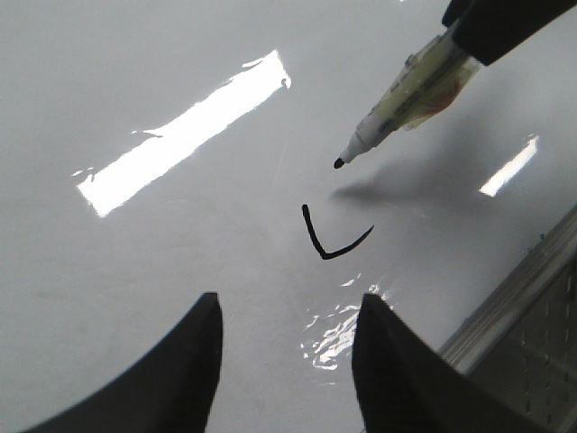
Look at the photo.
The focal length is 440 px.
Exercise: find the lateral displacement from the fingertips to the marker. No need to be exact. Tell me briefly. Should be 7 cm right.
In the gripper frame, how far must I translate up or down so I'm aligned with the marker? No need to be exact. Tell me briefly. About 5 cm up.
how far forward along the gripper's axis is the marker relative to the finger tips
No need to be exact. Tell me briefly. Roughly 11 cm.
